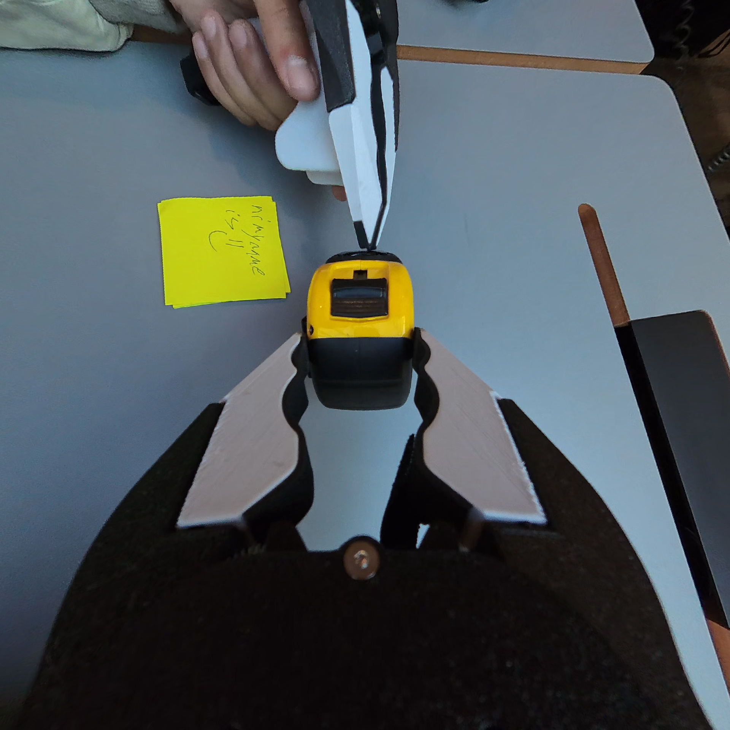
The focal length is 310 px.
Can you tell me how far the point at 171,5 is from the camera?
0.666ft

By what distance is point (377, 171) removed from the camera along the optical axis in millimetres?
166

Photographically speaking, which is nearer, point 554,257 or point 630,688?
point 630,688

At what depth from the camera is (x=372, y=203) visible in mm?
167

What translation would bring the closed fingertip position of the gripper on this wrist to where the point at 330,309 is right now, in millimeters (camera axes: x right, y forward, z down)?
(-14, -22, -8)

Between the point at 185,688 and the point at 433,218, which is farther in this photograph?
the point at 433,218

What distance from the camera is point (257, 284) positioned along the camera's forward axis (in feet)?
0.708

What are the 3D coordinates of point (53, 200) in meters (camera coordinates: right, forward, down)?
(-0.204, 0.201, -0.108)

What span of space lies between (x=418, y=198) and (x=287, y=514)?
262 millimetres

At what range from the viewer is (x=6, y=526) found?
16.8 cm

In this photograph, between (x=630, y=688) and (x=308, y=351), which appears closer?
(x=630, y=688)

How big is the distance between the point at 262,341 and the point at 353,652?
0.192m

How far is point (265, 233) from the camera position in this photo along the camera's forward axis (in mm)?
224

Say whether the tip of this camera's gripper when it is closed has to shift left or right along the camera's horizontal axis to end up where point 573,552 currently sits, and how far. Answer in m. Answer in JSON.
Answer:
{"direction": "right", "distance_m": 0.039}

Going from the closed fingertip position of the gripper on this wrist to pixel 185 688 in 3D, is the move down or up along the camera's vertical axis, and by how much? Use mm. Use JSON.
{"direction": "down", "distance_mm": 56}

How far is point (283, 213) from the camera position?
231mm

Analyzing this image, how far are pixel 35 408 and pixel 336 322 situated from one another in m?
0.193

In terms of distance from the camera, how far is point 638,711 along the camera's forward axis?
0.037 m

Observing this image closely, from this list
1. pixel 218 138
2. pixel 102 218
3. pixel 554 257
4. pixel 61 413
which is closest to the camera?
pixel 61 413

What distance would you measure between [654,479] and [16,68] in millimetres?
565

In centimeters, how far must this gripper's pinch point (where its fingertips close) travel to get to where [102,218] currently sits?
20.1

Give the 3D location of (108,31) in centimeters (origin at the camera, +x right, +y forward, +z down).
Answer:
(-17.8, 21.2, -23.1)

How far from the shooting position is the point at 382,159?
174 millimetres

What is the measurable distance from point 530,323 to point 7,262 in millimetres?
367

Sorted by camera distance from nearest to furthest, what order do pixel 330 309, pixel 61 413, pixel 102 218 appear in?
pixel 330 309 < pixel 61 413 < pixel 102 218

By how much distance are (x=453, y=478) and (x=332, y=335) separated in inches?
3.08

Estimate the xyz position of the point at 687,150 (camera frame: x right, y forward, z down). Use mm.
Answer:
(350, 332, -233)
